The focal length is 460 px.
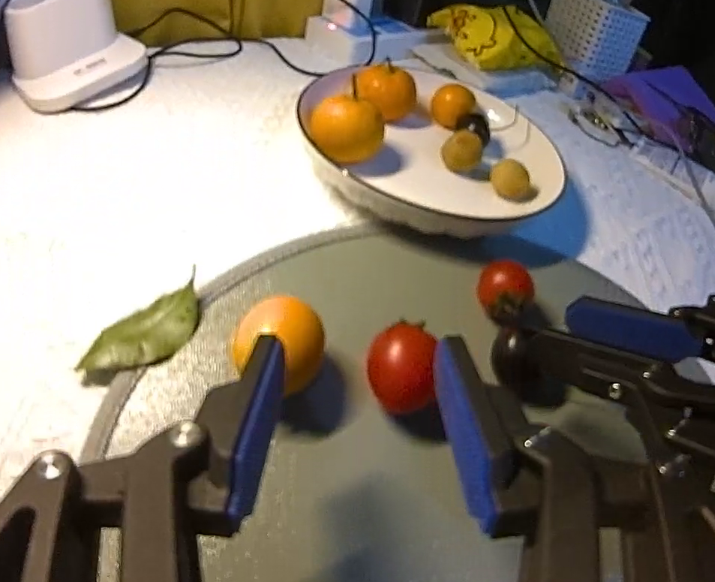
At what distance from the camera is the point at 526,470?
0.074 metres

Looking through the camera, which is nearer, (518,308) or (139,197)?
(518,308)

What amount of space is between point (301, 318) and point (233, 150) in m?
0.154

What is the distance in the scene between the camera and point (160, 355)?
0.168 metres

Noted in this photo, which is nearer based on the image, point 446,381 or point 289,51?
point 446,381

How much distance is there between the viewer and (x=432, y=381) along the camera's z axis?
0.536ft

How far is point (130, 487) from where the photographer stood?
0.223 feet

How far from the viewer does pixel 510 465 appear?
0.245ft

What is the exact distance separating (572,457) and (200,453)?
2.63 inches

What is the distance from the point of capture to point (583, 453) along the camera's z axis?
0.240ft

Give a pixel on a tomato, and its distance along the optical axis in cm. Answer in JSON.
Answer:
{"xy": [401, 366], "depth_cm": 16.0}

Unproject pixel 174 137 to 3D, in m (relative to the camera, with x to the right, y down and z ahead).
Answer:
(-0.117, -0.095, 0.264)

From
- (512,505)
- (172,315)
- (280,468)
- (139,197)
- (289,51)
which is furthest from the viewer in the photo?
(289,51)

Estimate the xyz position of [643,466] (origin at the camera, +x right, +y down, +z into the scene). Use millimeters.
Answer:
(52, 34, 69)

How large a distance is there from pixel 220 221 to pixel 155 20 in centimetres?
26.0

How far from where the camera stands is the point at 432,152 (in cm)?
29.7

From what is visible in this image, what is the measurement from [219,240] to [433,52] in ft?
1.022

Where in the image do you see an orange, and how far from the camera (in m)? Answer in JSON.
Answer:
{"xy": [298, 333], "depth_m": 0.156}

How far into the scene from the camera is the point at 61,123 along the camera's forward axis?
9.85 inches
